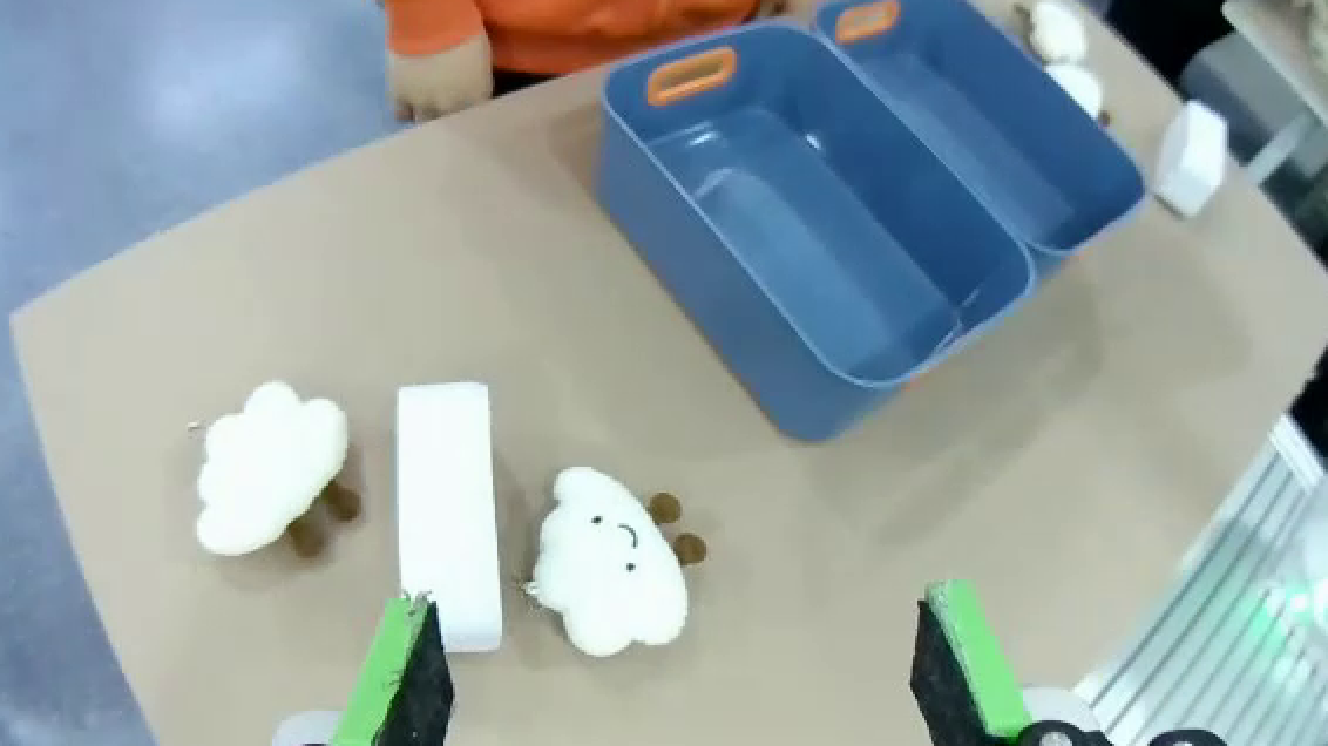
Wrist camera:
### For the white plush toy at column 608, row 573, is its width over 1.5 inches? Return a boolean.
true

